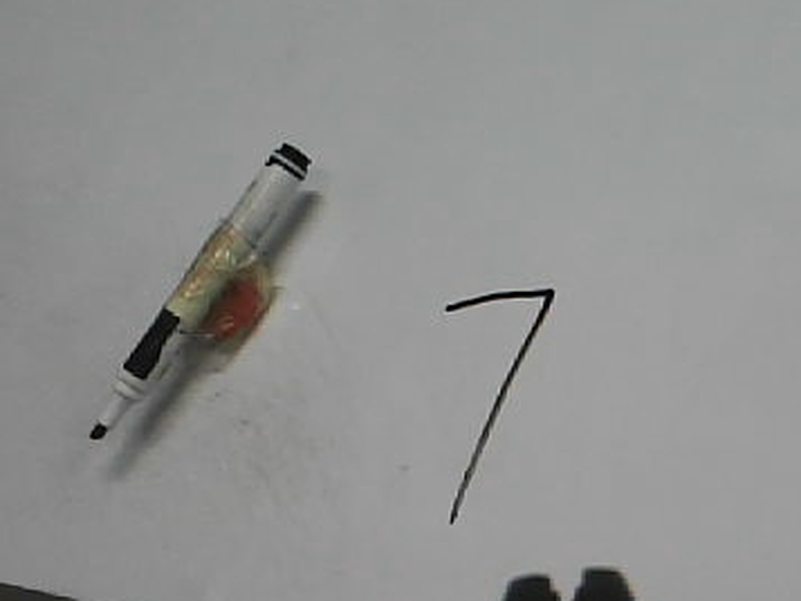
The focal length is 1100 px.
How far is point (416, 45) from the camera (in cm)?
46.3
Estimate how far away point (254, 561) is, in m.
0.41
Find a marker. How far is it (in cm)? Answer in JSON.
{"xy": [229, 247], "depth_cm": 43.0}
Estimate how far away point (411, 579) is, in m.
0.38
